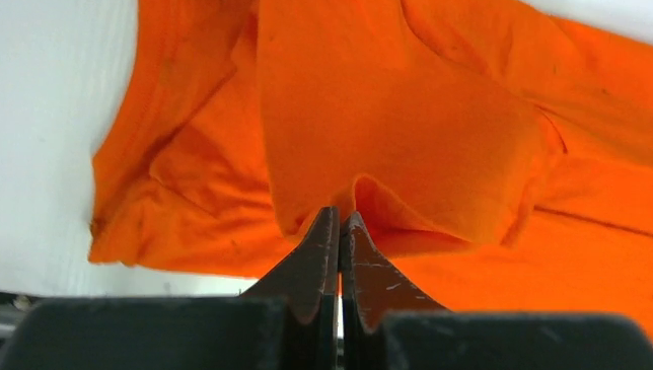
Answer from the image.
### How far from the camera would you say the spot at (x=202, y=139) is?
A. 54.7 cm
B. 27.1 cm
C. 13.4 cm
B

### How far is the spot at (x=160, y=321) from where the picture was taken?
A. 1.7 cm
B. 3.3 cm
B

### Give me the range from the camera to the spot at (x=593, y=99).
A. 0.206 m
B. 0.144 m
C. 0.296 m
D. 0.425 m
C

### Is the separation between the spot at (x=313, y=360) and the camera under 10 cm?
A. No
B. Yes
B

